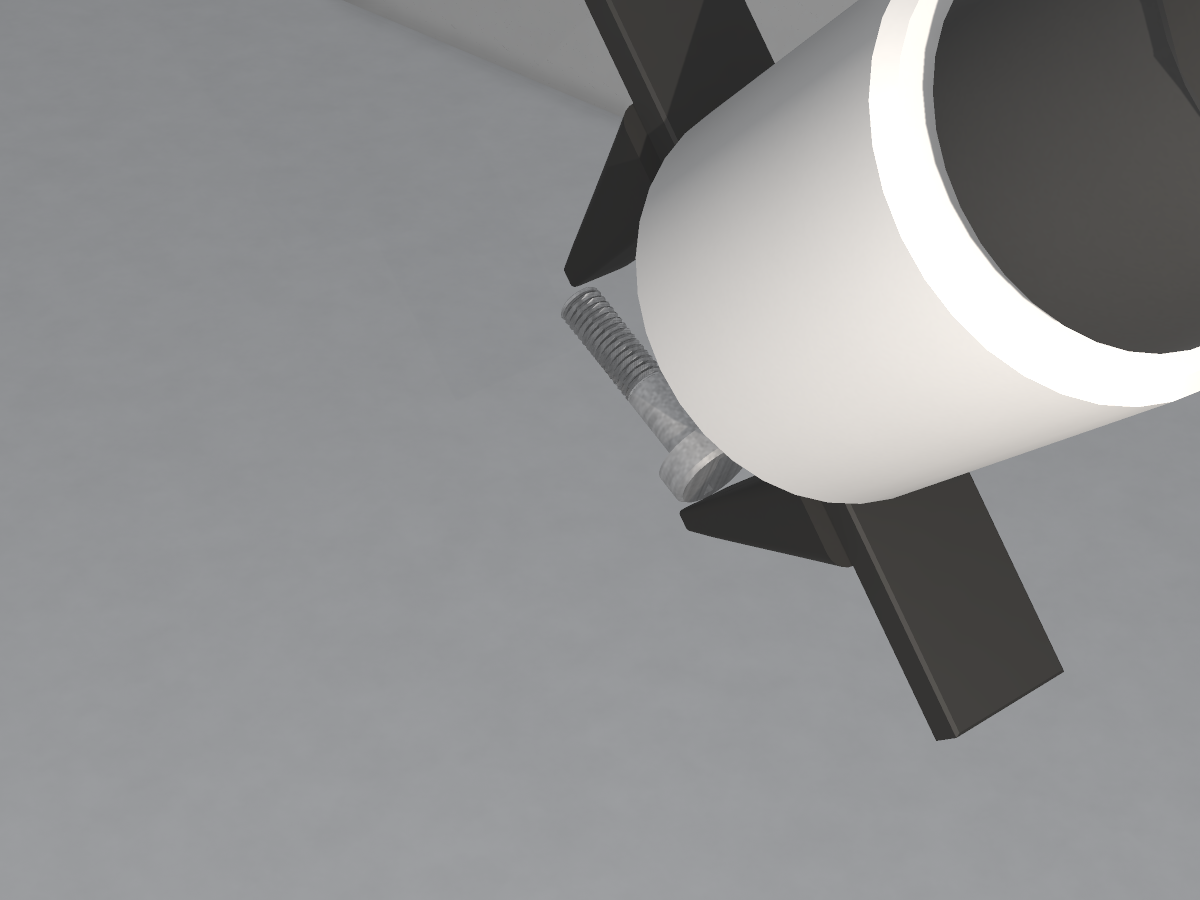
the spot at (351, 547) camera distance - 2.39 meters.
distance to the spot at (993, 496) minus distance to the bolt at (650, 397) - 2.16 meters.
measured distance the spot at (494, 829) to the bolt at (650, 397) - 1.74 meters.
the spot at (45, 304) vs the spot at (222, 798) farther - The spot at (45, 304).
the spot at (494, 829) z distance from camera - 2.02 meters.
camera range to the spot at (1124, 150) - 0.20 meters.
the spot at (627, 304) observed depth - 2.85 meters.
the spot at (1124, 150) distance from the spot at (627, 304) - 2.66 meters.
